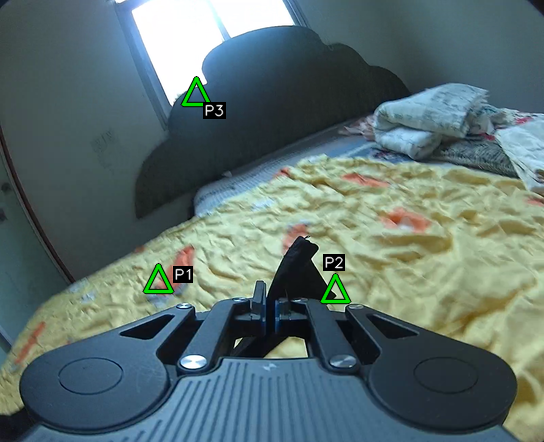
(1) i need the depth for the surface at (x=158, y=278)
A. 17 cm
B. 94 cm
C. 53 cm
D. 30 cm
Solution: C.
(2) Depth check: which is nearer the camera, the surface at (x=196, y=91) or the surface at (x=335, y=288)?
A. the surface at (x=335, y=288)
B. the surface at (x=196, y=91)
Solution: A.
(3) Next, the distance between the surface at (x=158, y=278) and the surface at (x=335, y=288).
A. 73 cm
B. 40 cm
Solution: B.
